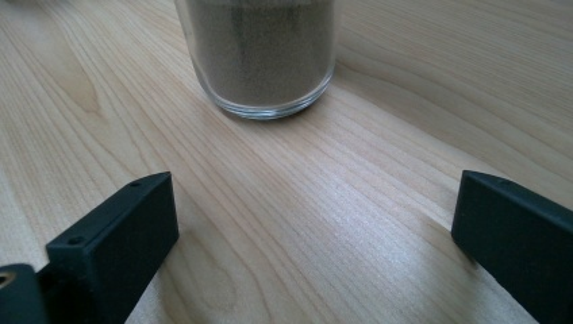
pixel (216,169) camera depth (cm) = 13
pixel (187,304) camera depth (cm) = 10
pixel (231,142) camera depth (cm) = 14
